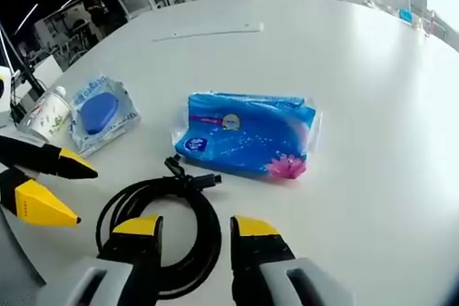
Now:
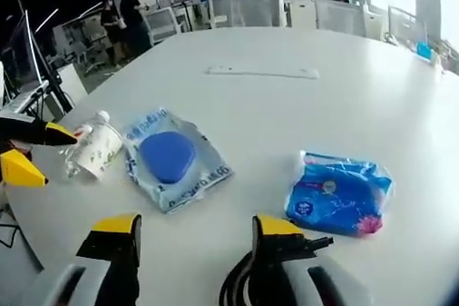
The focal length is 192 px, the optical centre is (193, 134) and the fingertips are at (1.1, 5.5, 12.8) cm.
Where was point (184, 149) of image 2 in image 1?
[109, 104]
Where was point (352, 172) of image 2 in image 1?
[259, 104]
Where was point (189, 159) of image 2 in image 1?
[110, 111]
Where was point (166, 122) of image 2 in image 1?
[104, 86]
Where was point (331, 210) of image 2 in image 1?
[231, 147]
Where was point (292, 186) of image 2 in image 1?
[187, 122]
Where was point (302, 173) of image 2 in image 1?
[187, 105]
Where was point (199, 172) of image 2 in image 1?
[115, 120]
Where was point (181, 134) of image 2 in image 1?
[112, 94]
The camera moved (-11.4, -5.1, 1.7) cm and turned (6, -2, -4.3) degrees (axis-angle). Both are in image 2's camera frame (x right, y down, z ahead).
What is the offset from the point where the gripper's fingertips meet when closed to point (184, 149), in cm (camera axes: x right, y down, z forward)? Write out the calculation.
Match in image 1: (109, 104)
Lens distortion: too large to triangulate
Estimated depth ~ 29.0 cm
Right of the camera = (x - centre x) * depth / focal length = (184 - 193) * 29.0 / 192 = -1.4 cm
Down from the camera = (y - centre y) * depth / focal length = (149 - 134) * 29.0 / 192 = 2.3 cm
From the fingertips = (right, down, depth) - fingertips = (-1.4, 2.3, 29.0) - (1.1, 5.5, 12.8) = (-2.5, -3.2, 16.2) cm
Would the fingertips close on that exact spot? no
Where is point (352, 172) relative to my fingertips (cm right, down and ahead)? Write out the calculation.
Match in image 1: (259, 104)
Lens distortion: too large to triangulate
Estimated depth ~ 16.5 cm
Right of the camera ~ 18.8 cm
Down from the camera ~ 4.6 cm
From the fingertips = (right, down, depth) - fingertips = (18.8, 4.6, 16.5) - (1.1, 5.5, 12.8) = (17.7, -0.9, 3.7) cm
Would the fingertips close on that exact spot? no
